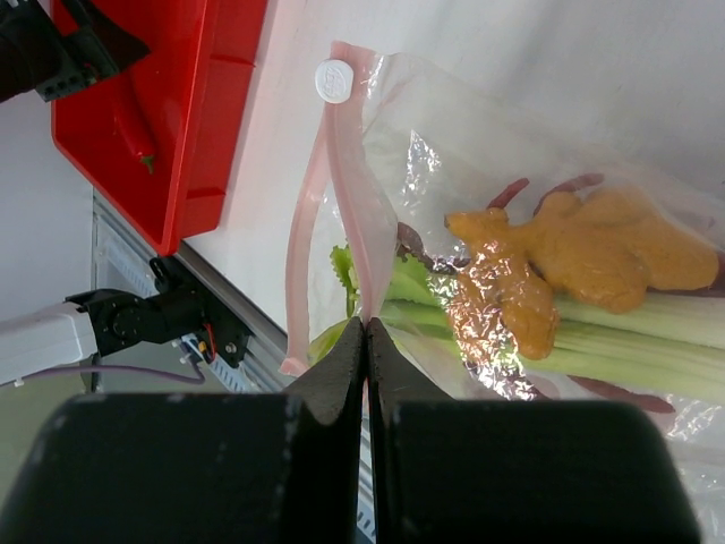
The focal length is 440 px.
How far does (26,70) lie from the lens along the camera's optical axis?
422 millimetres

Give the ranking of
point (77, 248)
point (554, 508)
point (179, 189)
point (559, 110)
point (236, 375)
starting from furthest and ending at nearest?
1. point (77, 248)
2. point (179, 189)
3. point (559, 110)
4. point (236, 375)
5. point (554, 508)

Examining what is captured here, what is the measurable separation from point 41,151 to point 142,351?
348mm

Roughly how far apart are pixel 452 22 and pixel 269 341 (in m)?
0.309

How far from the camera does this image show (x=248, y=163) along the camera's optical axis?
19.30 inches

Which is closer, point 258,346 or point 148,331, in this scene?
point 258,346

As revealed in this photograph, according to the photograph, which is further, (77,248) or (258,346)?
(77,248)

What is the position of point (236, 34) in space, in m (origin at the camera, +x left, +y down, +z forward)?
(0.115, -0.205, 0.412)

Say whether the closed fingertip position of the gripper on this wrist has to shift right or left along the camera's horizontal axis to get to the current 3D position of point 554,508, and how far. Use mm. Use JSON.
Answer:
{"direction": "right", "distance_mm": 17}

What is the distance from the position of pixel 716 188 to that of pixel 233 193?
44.8cm

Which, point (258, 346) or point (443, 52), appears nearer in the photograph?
point (258, 346)

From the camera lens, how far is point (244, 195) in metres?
0.508

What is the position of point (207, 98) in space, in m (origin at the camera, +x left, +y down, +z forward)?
(0.144, -0.149, 0.420)

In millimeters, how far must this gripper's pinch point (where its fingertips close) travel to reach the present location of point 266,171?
360

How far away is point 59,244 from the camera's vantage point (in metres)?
0.742

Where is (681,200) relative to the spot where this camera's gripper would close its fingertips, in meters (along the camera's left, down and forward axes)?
(-0.194, -0.049, 0.107)

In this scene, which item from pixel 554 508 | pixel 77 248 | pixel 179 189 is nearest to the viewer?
pixel 554 508

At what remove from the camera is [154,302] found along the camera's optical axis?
0.532 m

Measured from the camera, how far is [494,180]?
1.058 feet

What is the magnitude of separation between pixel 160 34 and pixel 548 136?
47.7 cm

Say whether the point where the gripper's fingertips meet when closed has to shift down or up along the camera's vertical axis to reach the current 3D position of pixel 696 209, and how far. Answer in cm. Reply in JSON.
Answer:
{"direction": "up", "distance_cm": 4.3}

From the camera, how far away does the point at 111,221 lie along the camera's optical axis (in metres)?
0.719

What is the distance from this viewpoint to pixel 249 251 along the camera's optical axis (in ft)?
1.732

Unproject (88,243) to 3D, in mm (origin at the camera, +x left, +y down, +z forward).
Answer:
(485, -19, 782)

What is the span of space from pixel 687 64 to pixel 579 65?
0.194 ft

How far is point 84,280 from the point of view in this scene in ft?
2.677

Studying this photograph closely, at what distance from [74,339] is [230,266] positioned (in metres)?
0.186
